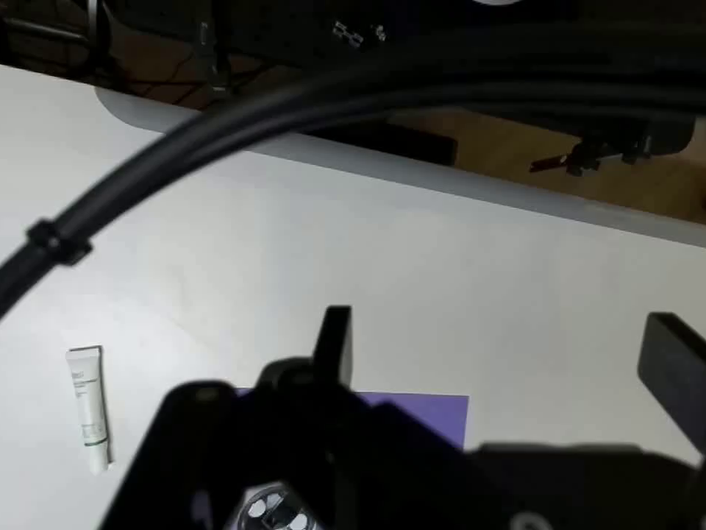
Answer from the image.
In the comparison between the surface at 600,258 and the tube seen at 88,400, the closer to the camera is the tube seen at 88,400.
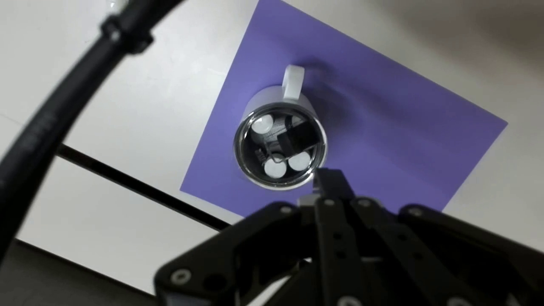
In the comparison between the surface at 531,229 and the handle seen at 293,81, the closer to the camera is the handle seen at 293,81.
